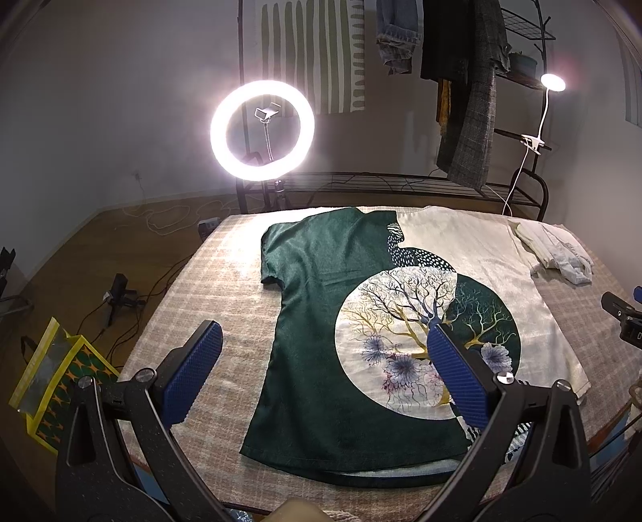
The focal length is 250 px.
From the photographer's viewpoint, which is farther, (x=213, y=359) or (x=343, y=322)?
(x=343, y=322)

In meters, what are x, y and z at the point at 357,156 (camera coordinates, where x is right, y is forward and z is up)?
(0.221, 1.406, 0.615)

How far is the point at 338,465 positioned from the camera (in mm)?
187

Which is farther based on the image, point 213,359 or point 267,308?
point 267,308

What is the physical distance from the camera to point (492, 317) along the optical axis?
0.314m

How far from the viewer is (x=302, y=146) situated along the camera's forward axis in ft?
1.871

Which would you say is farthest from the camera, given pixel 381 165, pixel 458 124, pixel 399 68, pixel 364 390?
pixel 381 165

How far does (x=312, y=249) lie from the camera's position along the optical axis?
1.640ft

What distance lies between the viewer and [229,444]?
0.693 feet

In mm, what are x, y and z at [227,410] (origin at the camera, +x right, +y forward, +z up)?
(-117, 248, -191)

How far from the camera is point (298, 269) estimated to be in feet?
1.473

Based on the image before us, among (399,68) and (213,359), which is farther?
(399,68)

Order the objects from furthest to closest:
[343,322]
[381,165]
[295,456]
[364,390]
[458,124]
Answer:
[381,165]
[458,124]
[343,322]
[364,390]
[295,456]

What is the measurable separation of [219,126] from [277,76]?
604 mm

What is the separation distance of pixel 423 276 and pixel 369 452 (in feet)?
0.990

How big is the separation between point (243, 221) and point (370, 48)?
1.072 meters

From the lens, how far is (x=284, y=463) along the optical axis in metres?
0.192

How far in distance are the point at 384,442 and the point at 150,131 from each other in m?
2.127

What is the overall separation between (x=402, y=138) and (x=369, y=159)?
247mm

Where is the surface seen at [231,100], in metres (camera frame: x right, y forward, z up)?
(-0.200, 0.444, 0.351)

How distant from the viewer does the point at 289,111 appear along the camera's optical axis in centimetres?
54.9

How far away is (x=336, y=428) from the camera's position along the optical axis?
22.4 cm

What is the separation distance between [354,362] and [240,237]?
1.386 feet
